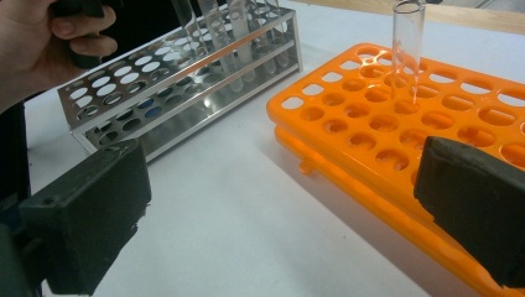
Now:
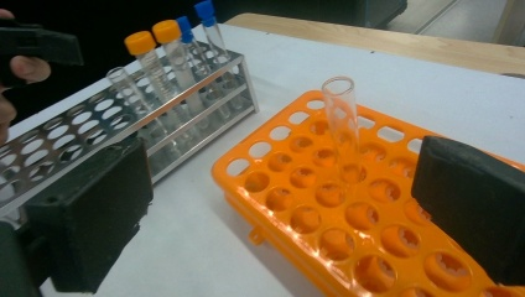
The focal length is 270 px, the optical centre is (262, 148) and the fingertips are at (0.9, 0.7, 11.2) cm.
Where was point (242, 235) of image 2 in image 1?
[290, 171]
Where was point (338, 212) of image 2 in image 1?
[392, 135]
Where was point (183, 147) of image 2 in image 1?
[230, 97]
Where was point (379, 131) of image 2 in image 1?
[431, 75]
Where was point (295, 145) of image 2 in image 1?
[347, 86]
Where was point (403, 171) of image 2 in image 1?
[456, 105]
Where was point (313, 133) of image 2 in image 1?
[365, 76]
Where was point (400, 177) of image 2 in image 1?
[453, 110]
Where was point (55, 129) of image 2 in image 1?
[97, 79]
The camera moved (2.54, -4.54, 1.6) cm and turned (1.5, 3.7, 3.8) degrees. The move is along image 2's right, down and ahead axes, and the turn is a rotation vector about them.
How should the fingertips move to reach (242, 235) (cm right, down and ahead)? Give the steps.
Same point in image 1: (290, 171)
Lens distortion: small
With the camera's turn undone = (290, 171) rotated by (-1.5, -3.7, -3.8) degrees = (274, 177)
Shift in y = 177 − 235 = -58 px
Pixels from centre = 177 − 148 = 29 px
Depth = (focal length × move down − pixels from centre × move ahead) ÷ shift = (270 × (-4.54) − 29 × 1.6) ÷ (-58) = (-1225.8 − 46.4) ÷ (-58) = -1272.2 ÷ (-58) = 21.9 cm
Right of the camera = (x − centre x) × depth ÷ focal length = (242 − 262) × 21.9 ÷ 270 = -1.6 cm
Down from the camera = (y − centre y) × depth ÷ focal length = (235 − 148) × 21.9 ÷ 270 = 7.1 cm
Offset = (right, down, depth) − fingertips = (-1.6, 7.1, 21.9) − (0.9, 0.7, 11.2) = (-2.5, 6.4, 10.7) cm
Would closing now pinch that exact spot? no
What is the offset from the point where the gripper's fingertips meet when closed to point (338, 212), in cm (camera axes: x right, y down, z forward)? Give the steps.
Same point in image 1: (392, 135)
Lens distortion: small
With the camera's turn undone = (392, 135) rotated by (-1.5, -3.7, -3.8) degrees = (370, 135)
Shift in y = 135 − 212 = -77 px
Pixels from centre = 135 − 148 = -13 px
Depth = (focal length × move down − pixels from centre × move ahead) ÷ shift = (270 × (-4.54) − (-13) × 1.6) ÷ (-77) = (-1225.8 − (-20.8)) ÷ (-77) = -1205 ÷ (-77) = 15.6 cm
Right of the camera = (x − centre x) × depth ÷ focal length = (338 − 262) × 15.6 ÷ 270 = 4.4 cm
Down from the camera = (y − centre y) × depth ÷ focal length = (212 − 148) × 15.6 ÷ 270 = 3.7 cm
Offset = (right, down, depth) − fingertips = (4.4, 3.7, 15.6) − (0.9, 0.7, 11.2) = (3.5, 3.0, 4.4) cm
Would closing now pinch that exact spot? no
